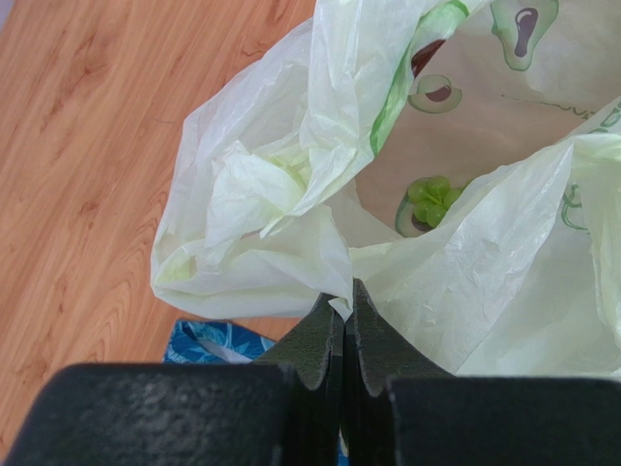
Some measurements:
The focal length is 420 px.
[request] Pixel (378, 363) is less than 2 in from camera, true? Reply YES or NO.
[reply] NO
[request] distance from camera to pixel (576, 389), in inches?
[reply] 1.2
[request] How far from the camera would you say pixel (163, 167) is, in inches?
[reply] 18.0
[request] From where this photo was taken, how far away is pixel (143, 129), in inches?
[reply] 18.6
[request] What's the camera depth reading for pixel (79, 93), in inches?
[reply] 19.9
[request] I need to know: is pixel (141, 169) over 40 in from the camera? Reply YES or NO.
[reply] NO
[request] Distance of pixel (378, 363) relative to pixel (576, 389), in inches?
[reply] 1.9
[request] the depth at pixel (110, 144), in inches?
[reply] 19.1
